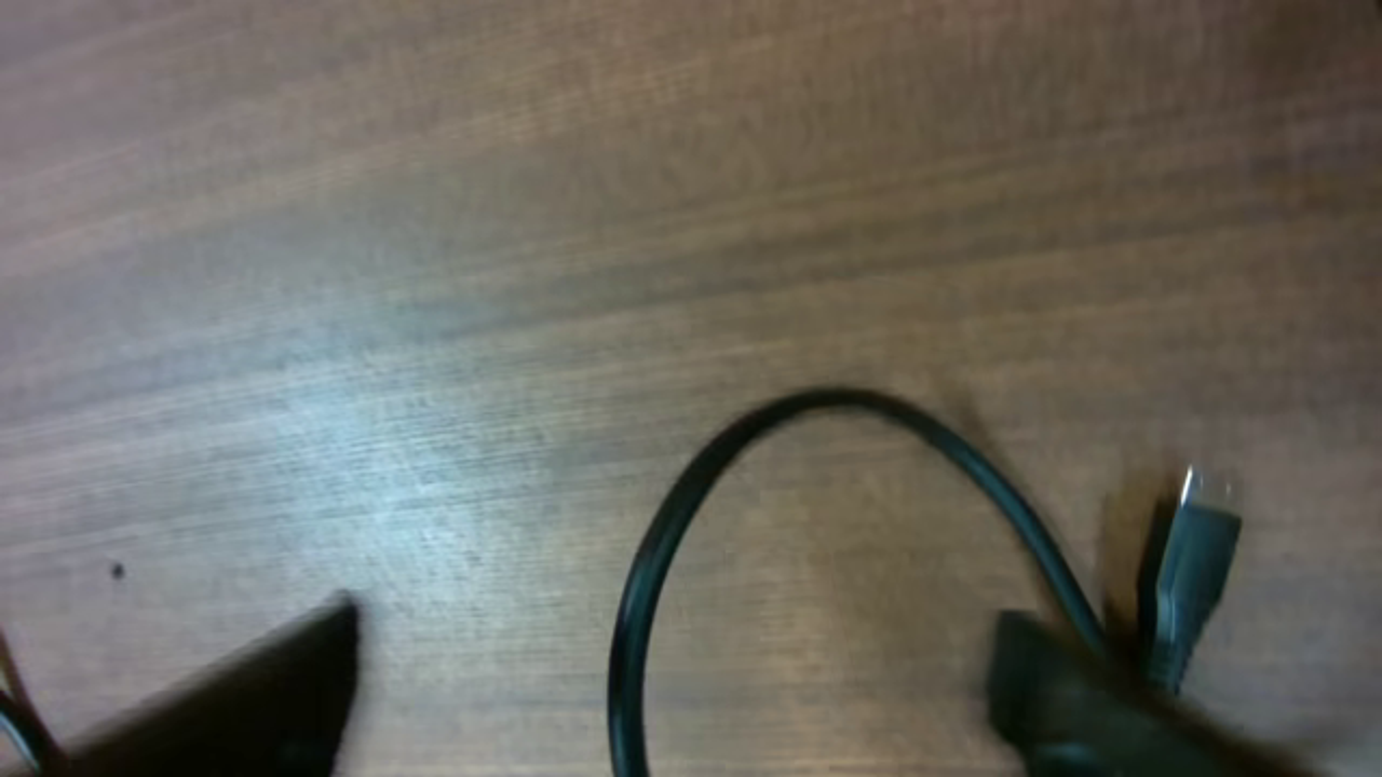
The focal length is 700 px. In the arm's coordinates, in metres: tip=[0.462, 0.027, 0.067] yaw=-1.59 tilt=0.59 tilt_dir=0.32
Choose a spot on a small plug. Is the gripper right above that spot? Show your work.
Small plug: at (1193, 540)
Spot straight below the gripper: (753, 571)
Offset right in the picture ≈ 0.094 m
Offset up in the picture ≈ 0.011 m
Picture right, in the arm's axes = (cos(yaw), sin(yaw)) = (cos(-1.59), sin(-1.59)) = (-0.019, -1.000)
Picture up, in the arm's axes = (-sin(yaw), cos(yaw)) = (1.000, -0.019)
Move = offset right × picture right + offset up × picture up = 0.094 × (-0.019, -1.000) + 0.011 × (1.000, -0.019) = (0.009, -0.094) m
Goal = tip + move = (0.462, 0.027) + (0.009, -0.094) = (0.471, -0.067) m
Distance to move = √(0.009² + (-0.094)²) = 0.094 m
Lined up (within 0.02 m)? 0.094 ≥ 0.02, so no
